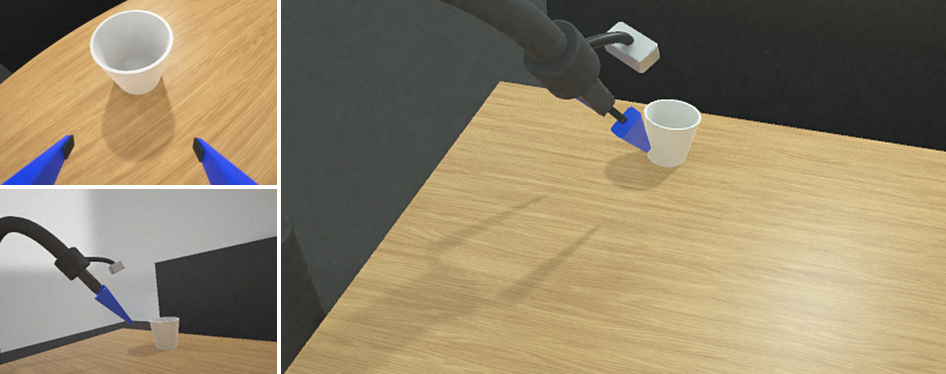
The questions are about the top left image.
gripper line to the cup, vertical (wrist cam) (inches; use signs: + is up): +2.3
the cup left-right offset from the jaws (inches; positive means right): -0.1
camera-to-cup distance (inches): 10.1
